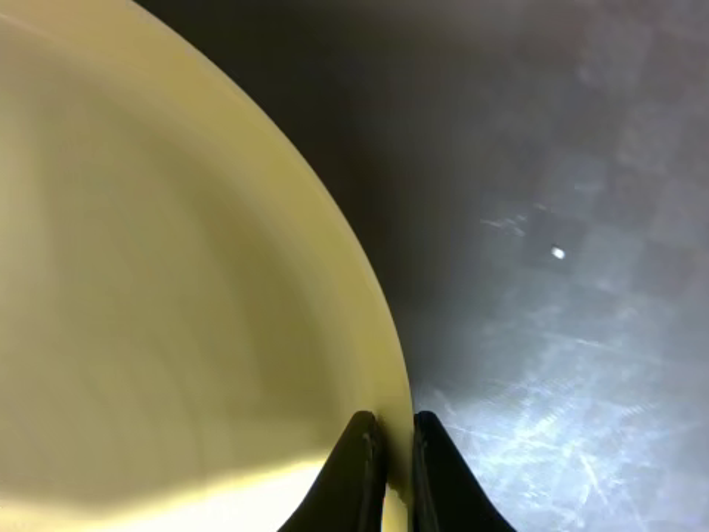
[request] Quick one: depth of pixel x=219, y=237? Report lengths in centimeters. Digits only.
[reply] 9.2
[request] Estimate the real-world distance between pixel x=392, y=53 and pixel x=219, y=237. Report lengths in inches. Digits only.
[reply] 1.9
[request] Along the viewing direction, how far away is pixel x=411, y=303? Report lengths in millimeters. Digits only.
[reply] 100
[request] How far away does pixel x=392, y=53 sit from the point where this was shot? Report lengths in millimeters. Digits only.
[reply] 90
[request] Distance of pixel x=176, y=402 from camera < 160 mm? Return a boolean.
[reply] True
